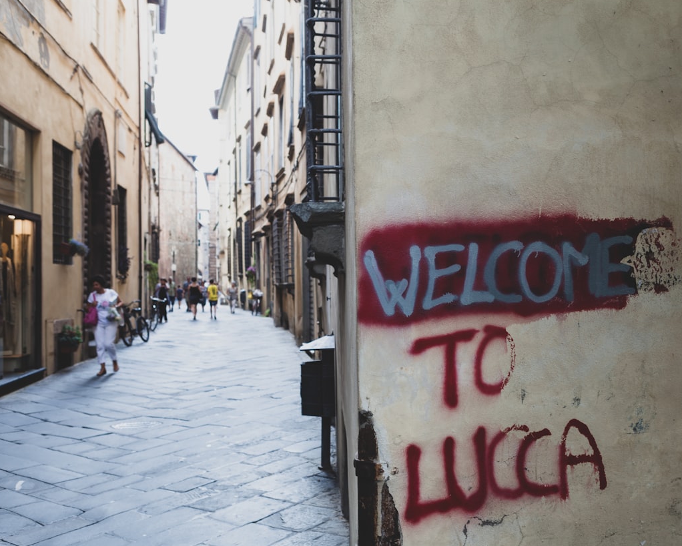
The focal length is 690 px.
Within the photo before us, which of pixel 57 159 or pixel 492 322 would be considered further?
pixel 57 159

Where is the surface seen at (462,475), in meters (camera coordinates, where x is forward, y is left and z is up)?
(2.48, -0.43, -0.72)

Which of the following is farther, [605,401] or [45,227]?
[45,227]

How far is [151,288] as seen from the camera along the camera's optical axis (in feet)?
77.3

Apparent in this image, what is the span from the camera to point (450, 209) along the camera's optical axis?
2.51 metres

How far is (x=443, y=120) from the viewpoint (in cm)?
250

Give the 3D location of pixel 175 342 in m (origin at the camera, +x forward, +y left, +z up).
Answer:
(15.54, 3.73, -1.57)

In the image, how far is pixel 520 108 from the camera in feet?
8.37

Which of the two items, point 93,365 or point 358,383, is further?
point 93,365

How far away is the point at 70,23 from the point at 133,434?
24.2 ft

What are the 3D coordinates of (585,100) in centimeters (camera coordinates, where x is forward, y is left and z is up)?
(259, -92, 65)

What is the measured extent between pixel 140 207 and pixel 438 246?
656 inches

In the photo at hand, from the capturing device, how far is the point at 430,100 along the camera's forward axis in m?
2.49

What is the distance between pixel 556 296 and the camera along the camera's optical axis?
8.45ft

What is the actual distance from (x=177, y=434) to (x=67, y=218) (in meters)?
5.98

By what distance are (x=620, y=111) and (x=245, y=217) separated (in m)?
26.1

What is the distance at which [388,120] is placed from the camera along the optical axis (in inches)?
97.2

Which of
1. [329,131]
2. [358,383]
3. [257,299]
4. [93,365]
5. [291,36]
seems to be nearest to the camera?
[358,383]

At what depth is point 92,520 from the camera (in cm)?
417

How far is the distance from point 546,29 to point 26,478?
14.9 ft

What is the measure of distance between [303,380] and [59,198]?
7204 millimetres

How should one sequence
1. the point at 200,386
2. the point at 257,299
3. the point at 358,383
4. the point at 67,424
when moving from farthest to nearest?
1. the point at 257,299
2. the point at 200,386
3. the point at 67,424
4. the point at 358,383

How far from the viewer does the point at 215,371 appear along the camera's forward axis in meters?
10.6
